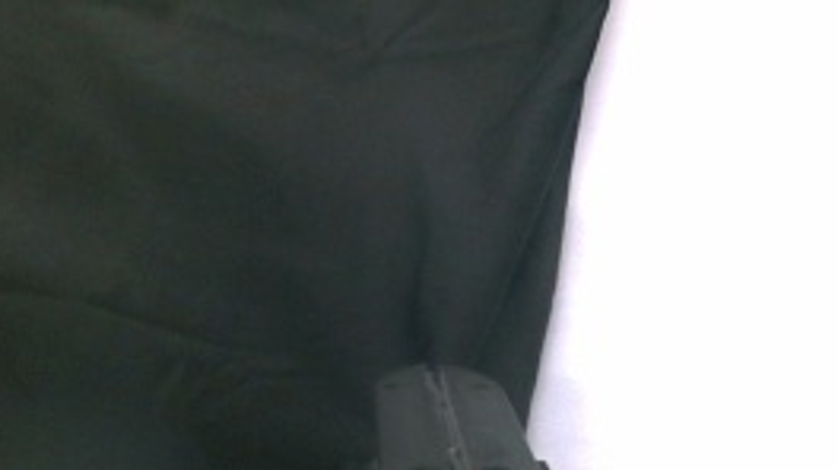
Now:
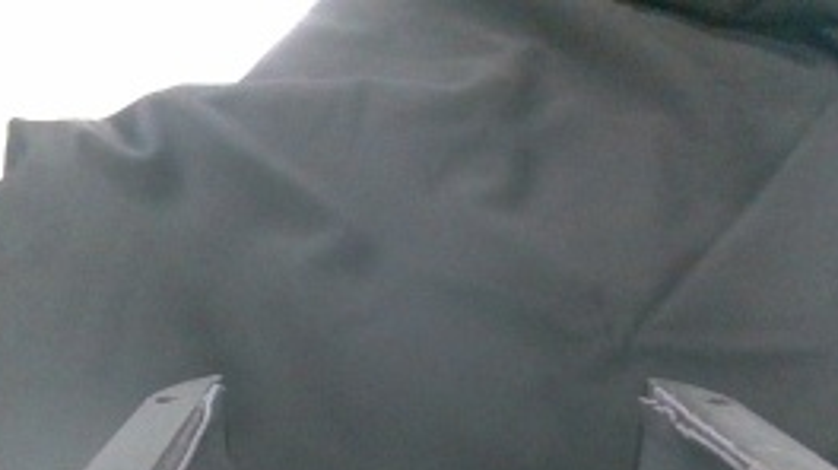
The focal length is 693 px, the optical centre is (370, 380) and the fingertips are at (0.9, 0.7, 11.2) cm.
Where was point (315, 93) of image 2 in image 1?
out of view
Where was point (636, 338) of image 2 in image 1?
[388, 49]
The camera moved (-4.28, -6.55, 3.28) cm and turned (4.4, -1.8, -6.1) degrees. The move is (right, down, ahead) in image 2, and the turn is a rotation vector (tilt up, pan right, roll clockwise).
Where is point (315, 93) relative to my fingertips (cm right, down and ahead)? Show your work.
In image 1: out of view, so can't triangulate
Depth by eye: about 22.0 cm
Right of the camera = (x - centre x) * depth / focal length = (315 - 370) * 22.0 / 693 = -1.7 cm
Down from the camera = (y - centre y) * depth / focal length = (93 - 380) * 22.0 / 693 = -9.1 cm
From the fingertips = (right, down, depth) - fingertips = (-1.7, -9.1, 22.0) - (0.9, 0.7, 11.2) = (-2.6, -9.8, 10.8) cm
Between the fingers? no
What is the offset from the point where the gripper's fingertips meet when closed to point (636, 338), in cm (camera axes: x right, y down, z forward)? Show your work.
In image 1: (388, 49)
Lens distortion: small
With the camera's turn undone = (388, 49) rotated by (-4.4, 1.8, 6.1) degrees = (440, 116)
Shift in y = 116 - 338 = -222 px
Pixels from centre = 116 - 380 = -264 px
Depth = (focal length * move down - pixels from centre * move ahead) / shift = (693 * (-6.55) - (-264) * 3.28) / (-222) = (-4539.15 - (-865.92)) / (-222) = -3673.23 / (-222) = 16.5 cm
Right of the camera = (x - centre x) * depth / focal length = (636 - 370) * 16.5 / 693 = 6.3 cm
Down from the camera = (y - centre y) * depth / focal length = (338 - 380) * 16.5 / 693 = -1.0 cm
From the fingertips = (right, down, depth) - fingertips = (6.3, -1.0, 16.5) - (0.9, 0.7, 11.2) = (5.4, -1.7, 5.3) cm
Between the fingers? no
